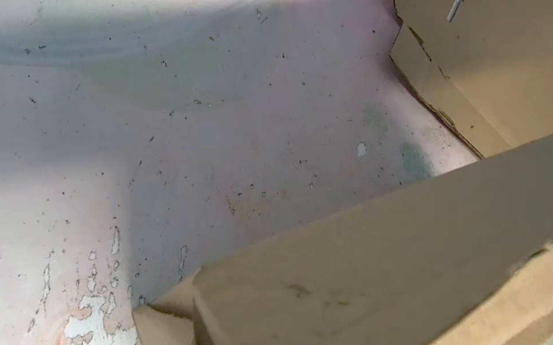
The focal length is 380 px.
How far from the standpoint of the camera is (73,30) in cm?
24.0

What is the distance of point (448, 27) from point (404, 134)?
0.423 feet

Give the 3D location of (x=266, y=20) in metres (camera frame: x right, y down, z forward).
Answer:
(-0.010, -0.115, 0.312)

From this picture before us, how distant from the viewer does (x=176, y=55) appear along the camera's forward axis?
272 mm

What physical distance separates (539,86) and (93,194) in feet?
1.612

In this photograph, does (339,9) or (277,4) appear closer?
(277,4)

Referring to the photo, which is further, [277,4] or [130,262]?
[277,4]

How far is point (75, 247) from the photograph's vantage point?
226mm

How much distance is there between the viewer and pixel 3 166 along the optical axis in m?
0.212

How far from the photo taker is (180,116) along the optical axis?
0.267 metres

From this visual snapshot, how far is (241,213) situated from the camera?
281 mm

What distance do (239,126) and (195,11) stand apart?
8.8cm

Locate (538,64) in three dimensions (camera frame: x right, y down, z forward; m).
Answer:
(0.300, -0.117, 0.479)

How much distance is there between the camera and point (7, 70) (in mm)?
219

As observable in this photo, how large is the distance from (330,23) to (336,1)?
0.023 m

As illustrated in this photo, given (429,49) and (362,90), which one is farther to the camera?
(429,49)

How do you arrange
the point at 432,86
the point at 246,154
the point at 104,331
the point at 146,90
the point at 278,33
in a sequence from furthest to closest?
the point at 432,86, the point at 278,33, the point at 246,154, the point at 146,90, the point at 104,331

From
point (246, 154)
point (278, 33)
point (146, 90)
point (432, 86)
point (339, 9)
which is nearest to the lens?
point (146, 90)

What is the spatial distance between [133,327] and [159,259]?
42 mm

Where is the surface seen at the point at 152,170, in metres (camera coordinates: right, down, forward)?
(-0.086, 0.000, 0.254)

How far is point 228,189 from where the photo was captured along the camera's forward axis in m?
0.279

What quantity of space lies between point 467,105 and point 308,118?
7.42 inches

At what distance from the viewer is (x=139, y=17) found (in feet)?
0.859
